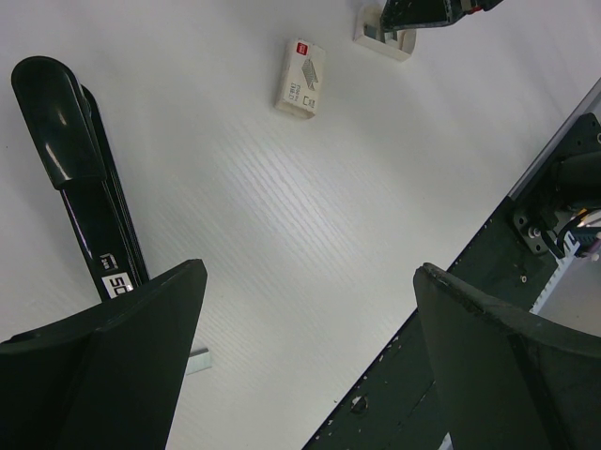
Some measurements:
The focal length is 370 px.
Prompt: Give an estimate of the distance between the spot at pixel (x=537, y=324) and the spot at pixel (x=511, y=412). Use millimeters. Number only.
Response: 21

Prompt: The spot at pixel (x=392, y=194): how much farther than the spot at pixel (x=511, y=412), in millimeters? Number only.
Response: 262

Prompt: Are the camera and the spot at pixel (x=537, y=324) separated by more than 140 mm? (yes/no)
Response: no

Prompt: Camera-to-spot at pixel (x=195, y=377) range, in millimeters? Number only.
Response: 268

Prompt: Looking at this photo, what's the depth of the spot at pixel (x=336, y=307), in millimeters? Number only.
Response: 316

